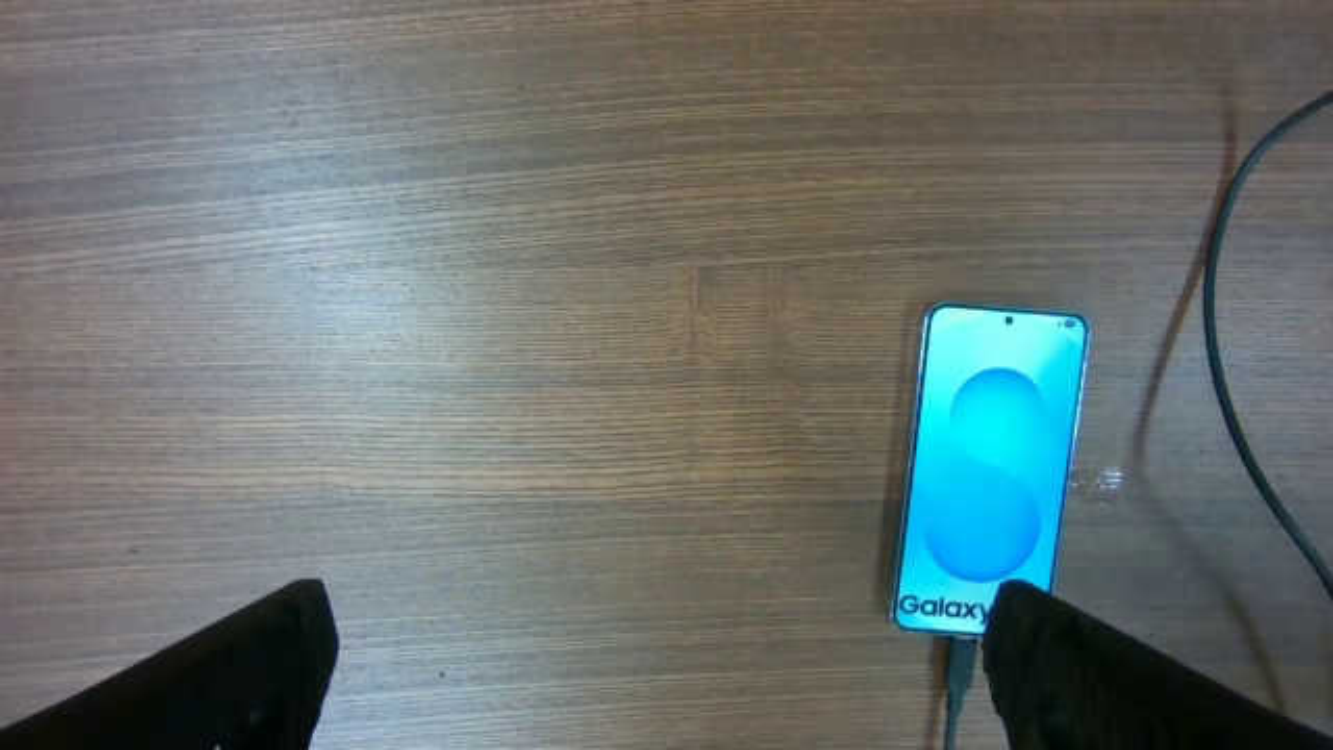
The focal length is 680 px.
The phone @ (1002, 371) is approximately 2.7 inches in width.
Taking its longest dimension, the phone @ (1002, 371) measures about 5.7 inches.
